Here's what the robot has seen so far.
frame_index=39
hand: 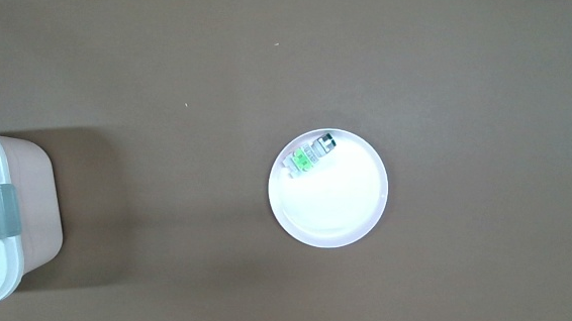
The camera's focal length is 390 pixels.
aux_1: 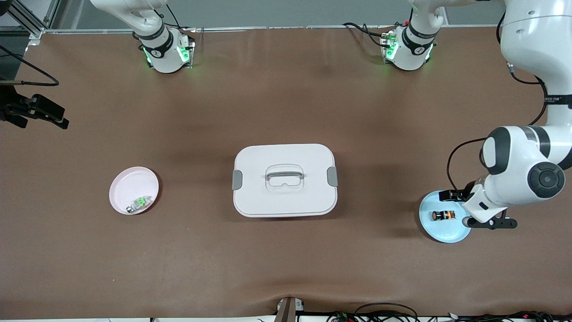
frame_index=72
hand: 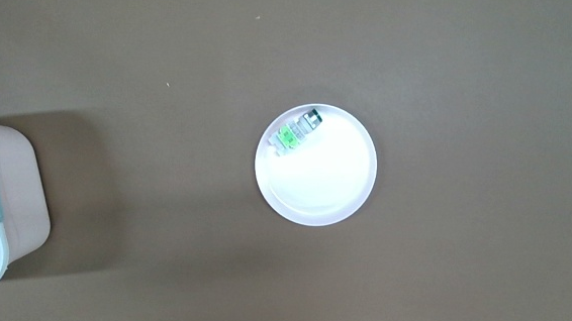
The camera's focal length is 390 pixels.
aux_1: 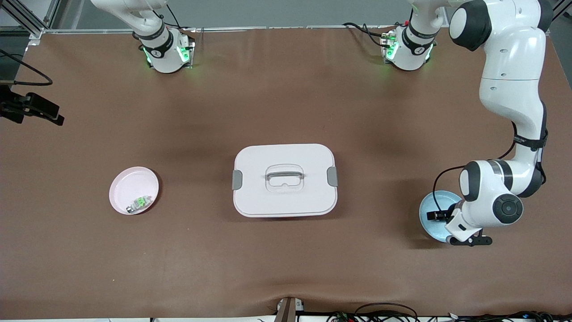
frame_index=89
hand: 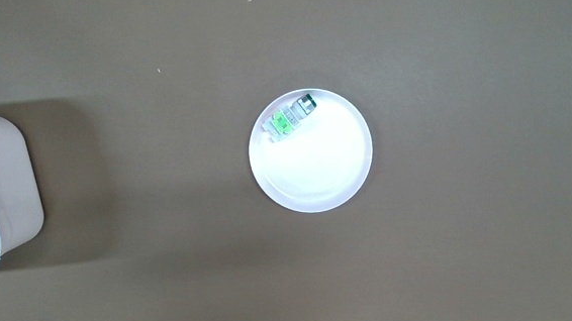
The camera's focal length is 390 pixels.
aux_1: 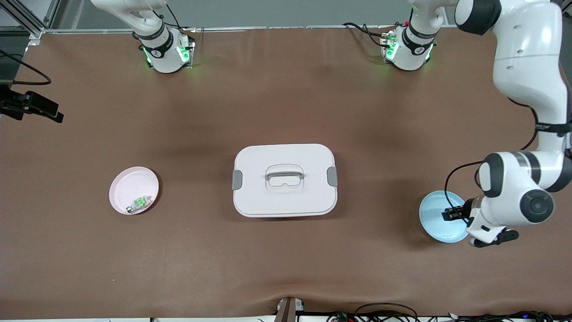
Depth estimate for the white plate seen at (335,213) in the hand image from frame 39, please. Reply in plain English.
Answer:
62.4 cm or so.
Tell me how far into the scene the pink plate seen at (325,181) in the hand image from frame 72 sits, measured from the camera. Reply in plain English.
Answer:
61.2 cm from the camera.
